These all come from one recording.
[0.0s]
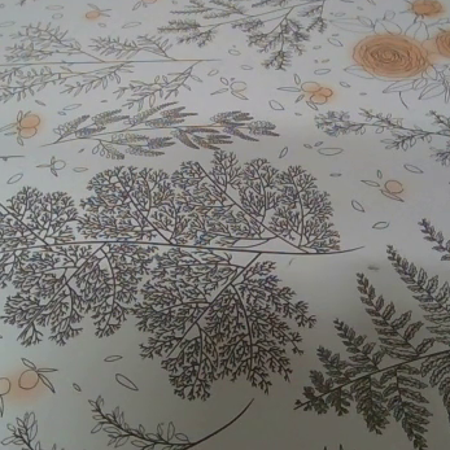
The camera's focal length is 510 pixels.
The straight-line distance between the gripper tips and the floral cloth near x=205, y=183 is 131 millimeters.
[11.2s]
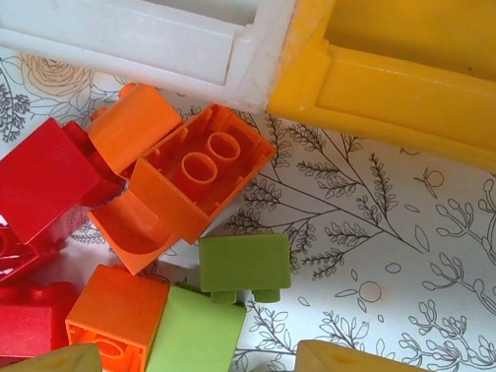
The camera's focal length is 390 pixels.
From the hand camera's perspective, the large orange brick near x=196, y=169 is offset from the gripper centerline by 27 millimeters up.
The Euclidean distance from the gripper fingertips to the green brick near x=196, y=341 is 58 millimeters.
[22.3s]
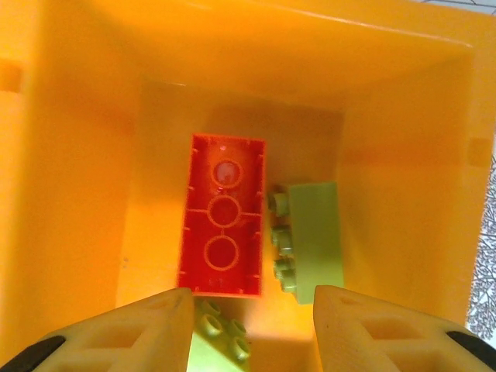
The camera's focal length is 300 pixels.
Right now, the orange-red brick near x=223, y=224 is 30 millimeters from the gripper tips.
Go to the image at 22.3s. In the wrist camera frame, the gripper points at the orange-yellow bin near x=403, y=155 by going up.
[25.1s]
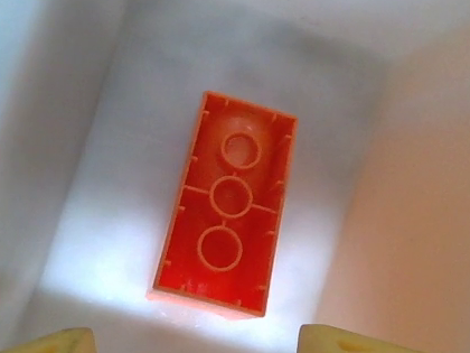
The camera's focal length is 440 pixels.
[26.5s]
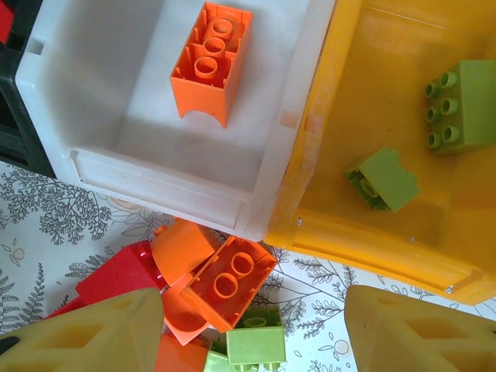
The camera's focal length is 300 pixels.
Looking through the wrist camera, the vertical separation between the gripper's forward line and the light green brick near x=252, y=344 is 74 millimeters down.
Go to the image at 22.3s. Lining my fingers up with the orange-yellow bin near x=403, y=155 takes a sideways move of 49 millimeters to the right.
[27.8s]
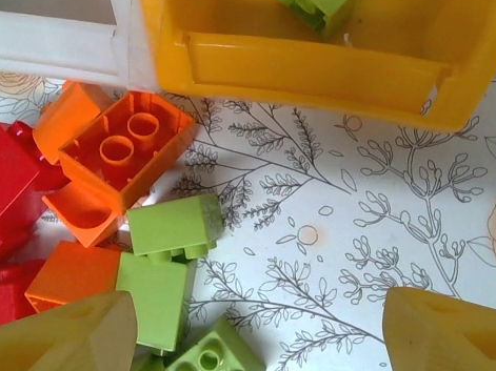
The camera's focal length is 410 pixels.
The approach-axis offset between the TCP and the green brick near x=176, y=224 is 66 millimeters.
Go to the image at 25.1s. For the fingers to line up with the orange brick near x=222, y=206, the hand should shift 8 millimeters to the right.
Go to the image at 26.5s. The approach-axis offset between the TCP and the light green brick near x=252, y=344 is 41 millimeters.
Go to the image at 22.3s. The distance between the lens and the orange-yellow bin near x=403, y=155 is 98 millimeters.
